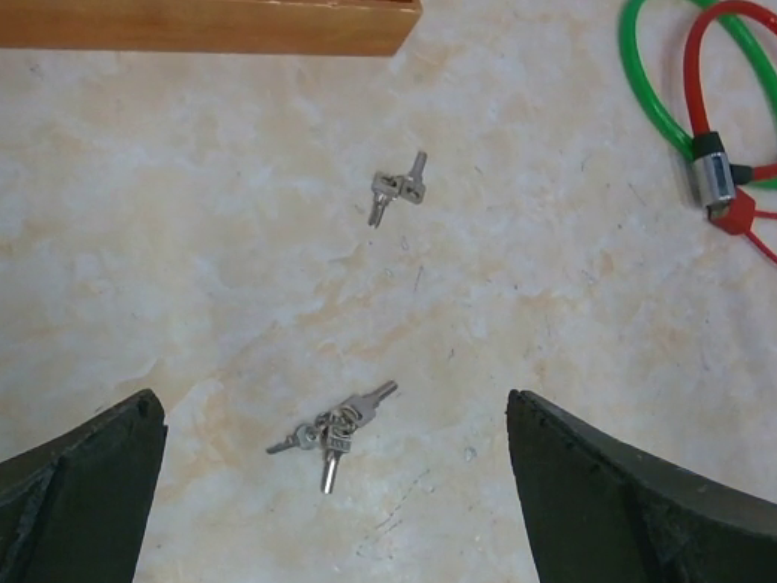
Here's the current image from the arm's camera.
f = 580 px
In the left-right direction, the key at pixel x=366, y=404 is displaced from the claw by 1.8 cm right.
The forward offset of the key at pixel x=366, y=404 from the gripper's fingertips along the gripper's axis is 11.4 cm.
